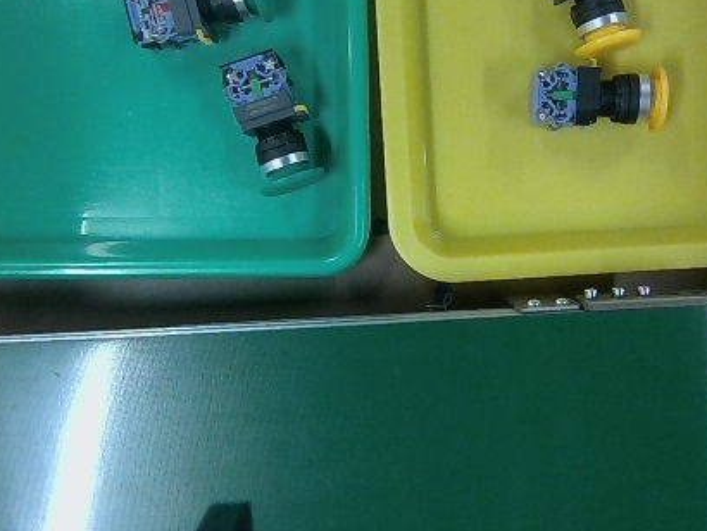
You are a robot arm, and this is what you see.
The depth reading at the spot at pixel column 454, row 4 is 46.9 cm.
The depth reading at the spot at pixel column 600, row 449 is 42.0 cm.
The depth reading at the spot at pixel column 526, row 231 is 47.9 cm.
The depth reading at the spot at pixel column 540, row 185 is 47.6 cm.
